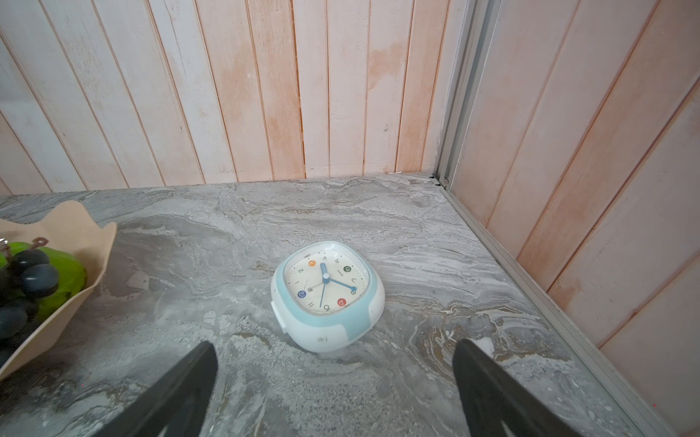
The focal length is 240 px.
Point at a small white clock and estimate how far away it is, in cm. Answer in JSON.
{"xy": [326, 287], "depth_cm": 22.1}
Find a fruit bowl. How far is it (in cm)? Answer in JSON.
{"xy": [74, 234], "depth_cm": 27.3}
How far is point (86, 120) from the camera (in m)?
0.418
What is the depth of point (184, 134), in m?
0.444
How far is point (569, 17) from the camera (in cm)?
26.7
